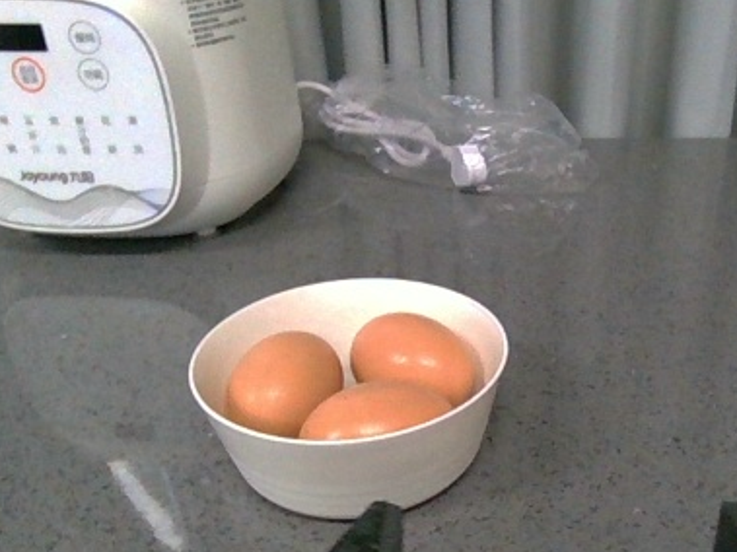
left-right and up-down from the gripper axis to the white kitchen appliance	Left: 21.4 centimetres, up: 0.4 centimetres
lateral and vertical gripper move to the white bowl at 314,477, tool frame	Left: 6.3 centimetres, down: 9.4 centimetres
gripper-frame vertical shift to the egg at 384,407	Down: 7.9 centimetres
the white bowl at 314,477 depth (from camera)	25.4 centimetres
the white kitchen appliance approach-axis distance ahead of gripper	35.8 centimetres
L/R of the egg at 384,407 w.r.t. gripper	Left
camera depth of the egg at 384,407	26.4 centimetres
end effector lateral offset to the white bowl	Left: 6.3 centimetres
